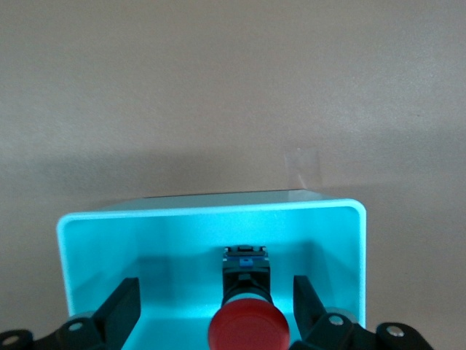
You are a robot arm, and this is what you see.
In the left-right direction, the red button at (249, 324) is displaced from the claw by 17 millimeters to the right.
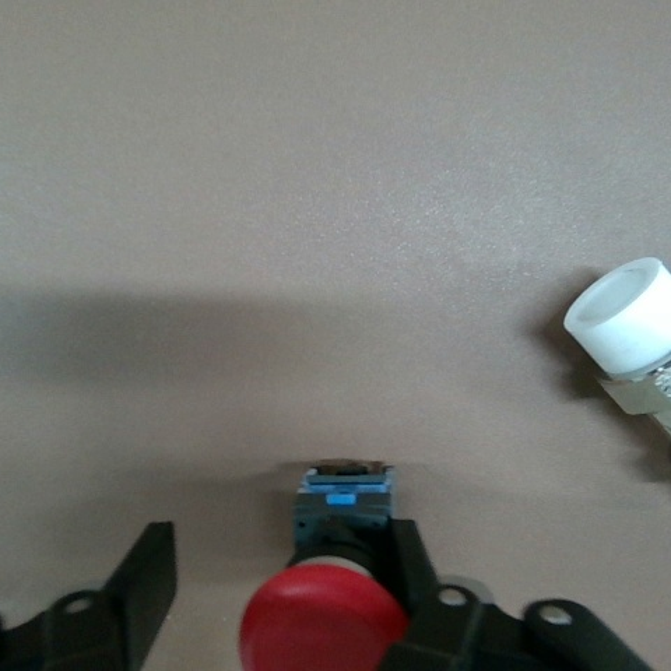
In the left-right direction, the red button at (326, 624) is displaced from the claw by 13 millimeters to the right.
